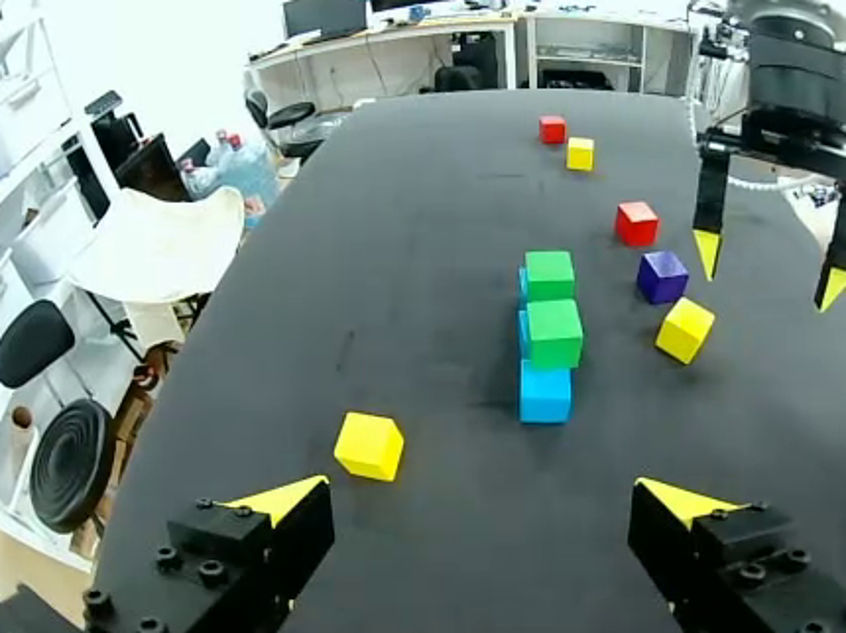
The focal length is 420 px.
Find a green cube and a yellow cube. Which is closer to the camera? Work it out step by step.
Green cube: at (553, 329), depth ≈ 23.8 cm
Yellow cube: at (685, 329), depth ≈ 26.6 cm
Depths: 23.8 < 26.6
Answer: green cube
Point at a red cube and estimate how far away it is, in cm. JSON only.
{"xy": [638, 221], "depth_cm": 35.1}
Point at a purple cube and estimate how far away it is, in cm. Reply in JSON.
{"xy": [664, 276], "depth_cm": 30.0}
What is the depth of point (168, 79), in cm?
149.7
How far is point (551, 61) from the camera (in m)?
2.410
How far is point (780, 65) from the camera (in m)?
0.156
